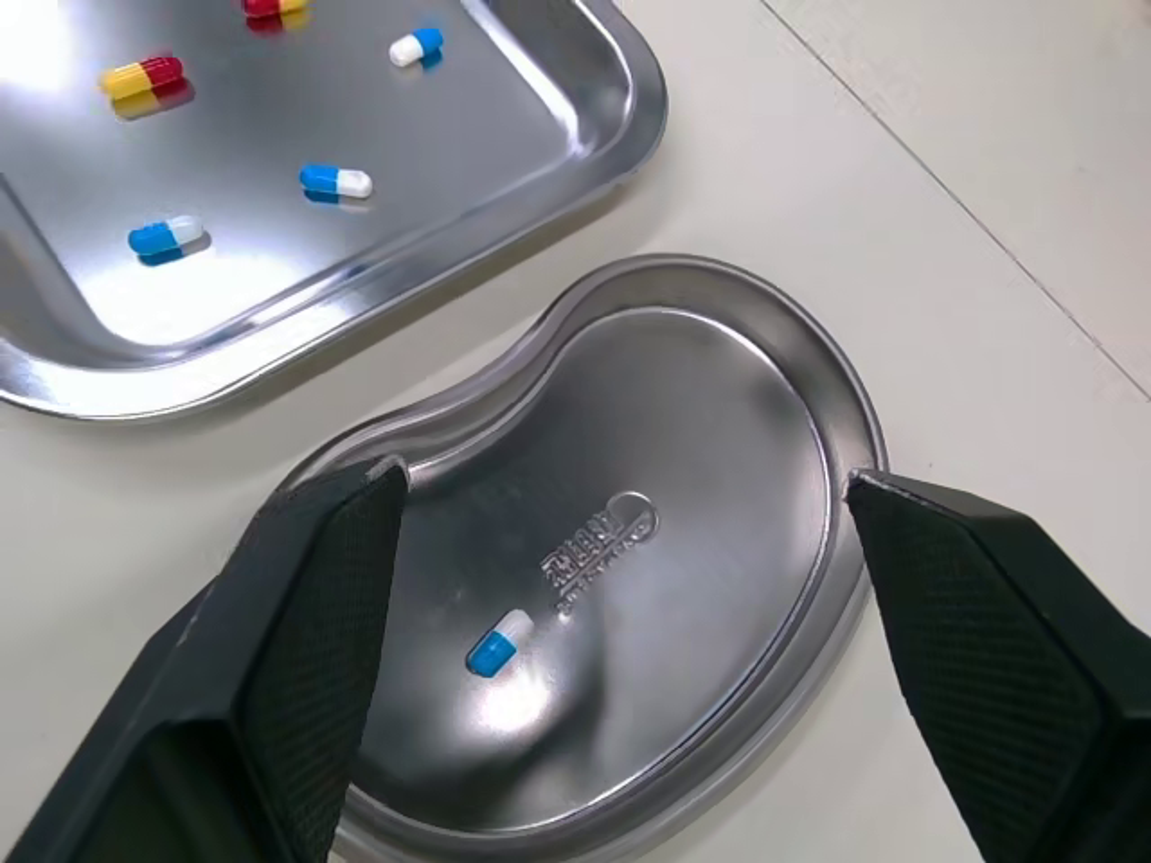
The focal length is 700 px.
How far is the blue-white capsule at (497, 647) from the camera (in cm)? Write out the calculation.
Real size ≈ 1.9 cm
Edge pixels: (473, 672), (529, 616)
Size in the image = sqrt((529 - 473)^2 + (672 - 616)^2) = 79 px
Depth = focal length * real size / size in the image = 700 * 1.9 / 79 = 16.8 cm
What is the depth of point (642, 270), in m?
0.194
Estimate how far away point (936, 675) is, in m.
0.080
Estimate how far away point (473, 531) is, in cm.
17.6
